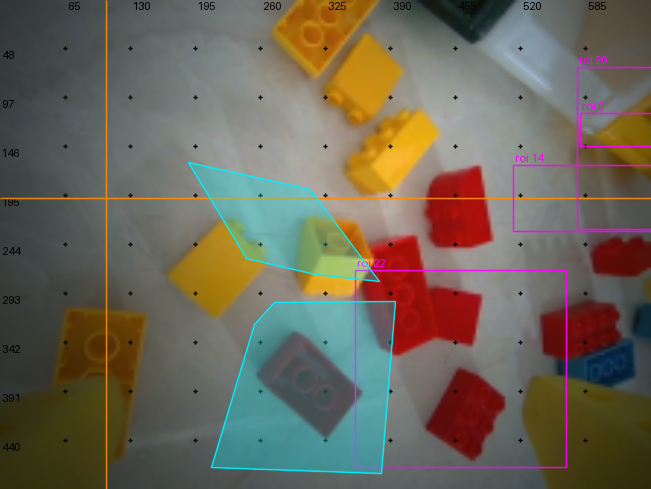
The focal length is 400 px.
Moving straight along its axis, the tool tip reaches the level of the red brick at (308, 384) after three inches.
